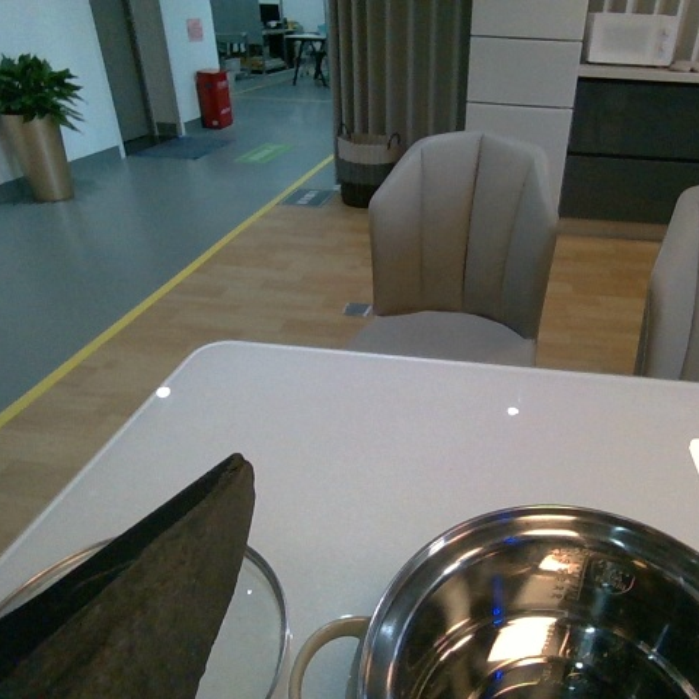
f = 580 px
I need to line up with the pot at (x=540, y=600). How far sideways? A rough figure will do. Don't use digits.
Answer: six centimetres right
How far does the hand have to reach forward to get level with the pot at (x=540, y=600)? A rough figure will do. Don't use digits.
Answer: seventeen centimetres
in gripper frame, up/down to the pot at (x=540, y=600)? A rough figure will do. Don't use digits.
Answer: twenty-six centimetres down
